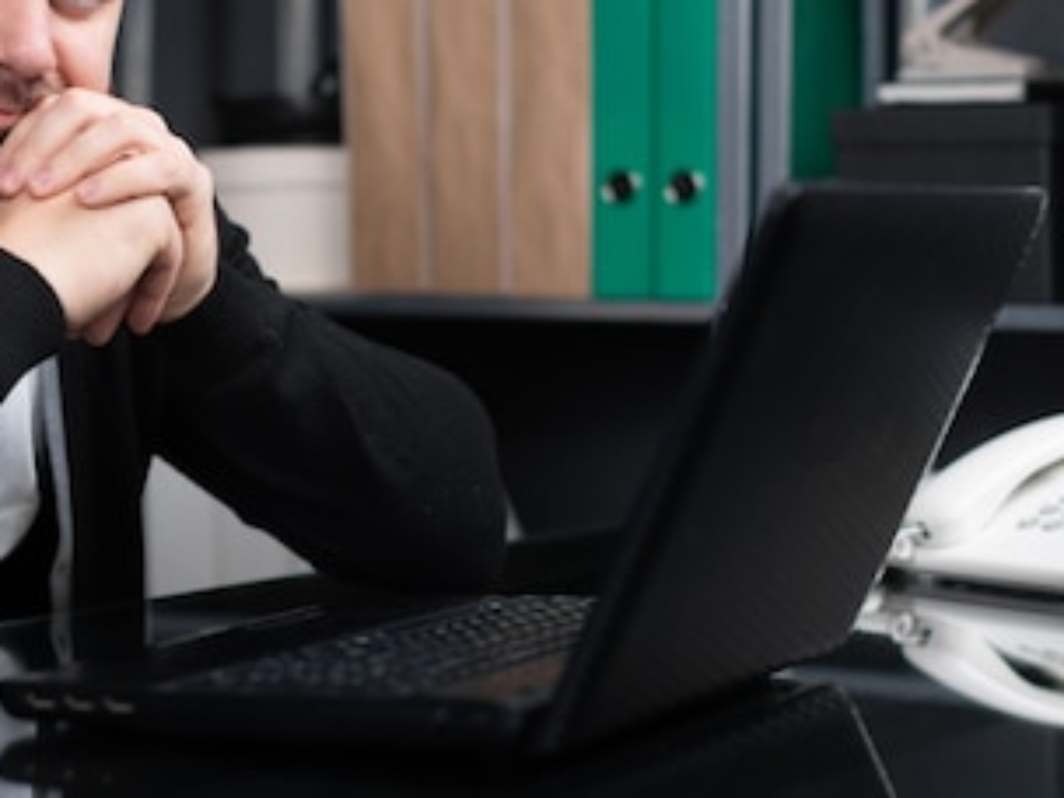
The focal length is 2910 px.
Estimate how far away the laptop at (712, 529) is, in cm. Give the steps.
Edge pixels: (149, 739), (1028, 195)
True size: about 37.5 cm
Apparent size = sqrt((1028 - 149)^2 + (739 - 195)^2) = 1034 px
Depth = focal length * true size / apparent size = 2910 * 37.5 / 1034 = 105.5 cm
